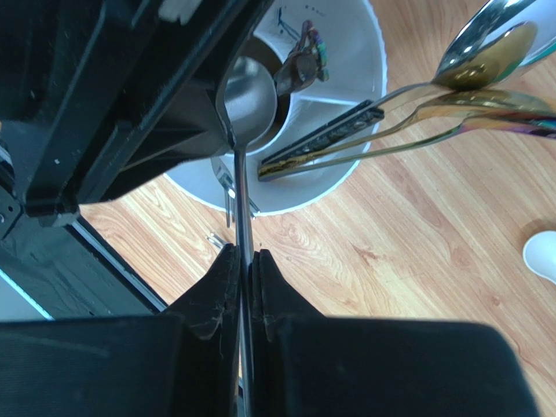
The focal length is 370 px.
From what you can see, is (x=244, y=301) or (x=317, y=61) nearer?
(x=244, y=301)

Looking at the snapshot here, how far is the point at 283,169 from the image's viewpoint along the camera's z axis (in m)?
0.236

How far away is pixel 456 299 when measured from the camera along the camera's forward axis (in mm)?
330

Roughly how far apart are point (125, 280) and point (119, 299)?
0.026 metres

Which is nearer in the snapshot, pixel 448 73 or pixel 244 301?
pixel 244 301

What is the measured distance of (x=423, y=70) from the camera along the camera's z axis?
270 millimetres

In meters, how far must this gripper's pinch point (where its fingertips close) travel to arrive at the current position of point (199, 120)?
0.054

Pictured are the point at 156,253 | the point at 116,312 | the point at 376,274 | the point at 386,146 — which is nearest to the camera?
the point at 386,146

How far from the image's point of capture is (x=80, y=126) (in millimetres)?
85

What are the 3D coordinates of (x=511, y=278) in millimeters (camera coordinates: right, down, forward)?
(188, 57, 314)

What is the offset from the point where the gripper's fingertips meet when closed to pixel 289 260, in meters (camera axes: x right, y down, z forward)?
(0.021, 0.032, 0.199)

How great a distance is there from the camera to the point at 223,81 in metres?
0.107

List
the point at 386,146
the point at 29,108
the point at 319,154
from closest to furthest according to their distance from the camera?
the point at 29,108
the point at 319,154
the point at 386,146

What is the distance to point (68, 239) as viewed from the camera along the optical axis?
39.0 centimetres

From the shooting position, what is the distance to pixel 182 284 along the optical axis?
38.4cm

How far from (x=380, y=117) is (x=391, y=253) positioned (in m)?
0.167

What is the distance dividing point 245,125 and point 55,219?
8.9 cm

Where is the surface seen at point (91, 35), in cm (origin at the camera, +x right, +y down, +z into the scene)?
(-3.4, -3.1, 6.5)

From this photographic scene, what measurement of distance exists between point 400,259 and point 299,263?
3.46 inches

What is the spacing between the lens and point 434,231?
1.025ft

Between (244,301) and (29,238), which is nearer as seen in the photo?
(244,301)

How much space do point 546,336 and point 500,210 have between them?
123mm

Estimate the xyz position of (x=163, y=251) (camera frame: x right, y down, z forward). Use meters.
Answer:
(-0.117, 0.043, 0.373)

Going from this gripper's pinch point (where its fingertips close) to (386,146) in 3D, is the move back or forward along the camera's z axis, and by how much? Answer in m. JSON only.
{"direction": "forward", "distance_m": 0.145}

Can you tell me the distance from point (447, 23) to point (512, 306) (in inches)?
9.10

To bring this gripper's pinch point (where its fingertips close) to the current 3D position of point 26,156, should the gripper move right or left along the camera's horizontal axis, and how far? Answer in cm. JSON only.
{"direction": "left", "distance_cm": 5.5}

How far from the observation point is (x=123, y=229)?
37.4 centimetres
